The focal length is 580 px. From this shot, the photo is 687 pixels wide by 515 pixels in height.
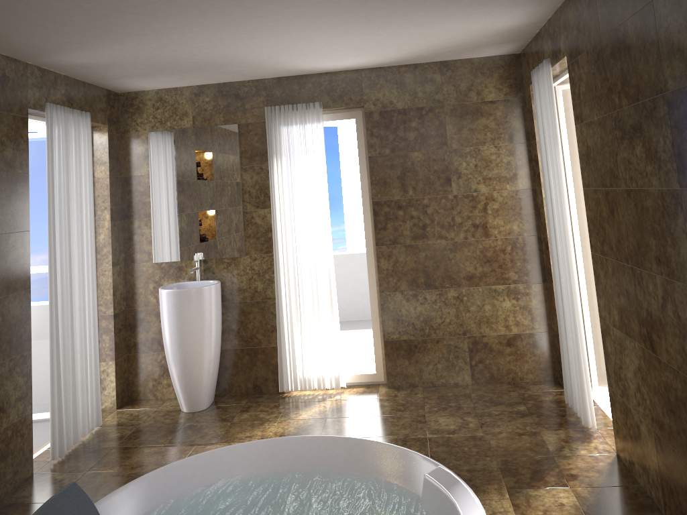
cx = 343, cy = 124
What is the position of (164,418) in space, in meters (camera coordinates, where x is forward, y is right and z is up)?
(4.18, -1.30, -2.12)

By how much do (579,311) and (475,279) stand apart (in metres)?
1.04

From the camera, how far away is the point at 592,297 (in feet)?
13.4

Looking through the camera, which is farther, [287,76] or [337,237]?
[337,237]

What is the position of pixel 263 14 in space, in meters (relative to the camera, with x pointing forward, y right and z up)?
(3.14, -0.43, 0.59)

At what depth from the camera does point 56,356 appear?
12.0 feet

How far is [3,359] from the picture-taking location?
3.27 metres

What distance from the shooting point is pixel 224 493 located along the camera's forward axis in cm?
286

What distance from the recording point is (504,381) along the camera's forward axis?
14.3 feet

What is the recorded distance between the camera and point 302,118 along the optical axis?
4726 millimetres

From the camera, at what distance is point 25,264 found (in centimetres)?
354

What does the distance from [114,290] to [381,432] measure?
2324mm

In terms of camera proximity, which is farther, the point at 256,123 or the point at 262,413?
the point at 256,123

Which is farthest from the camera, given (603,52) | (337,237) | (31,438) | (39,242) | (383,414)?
(337,237)

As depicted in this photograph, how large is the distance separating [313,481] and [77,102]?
9.82 ft

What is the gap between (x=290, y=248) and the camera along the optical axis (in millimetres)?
4584

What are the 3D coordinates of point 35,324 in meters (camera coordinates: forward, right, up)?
(4.47, -2.37, -1.55)

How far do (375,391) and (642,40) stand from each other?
327cm

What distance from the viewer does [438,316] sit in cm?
445

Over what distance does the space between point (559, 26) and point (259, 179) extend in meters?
2.56

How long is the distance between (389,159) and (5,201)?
2653mm

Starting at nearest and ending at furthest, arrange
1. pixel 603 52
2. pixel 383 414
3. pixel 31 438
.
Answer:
pixel 603 52, pixel 31 438, pixel 383 414

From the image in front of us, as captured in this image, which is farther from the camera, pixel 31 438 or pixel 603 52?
pixel 31 438
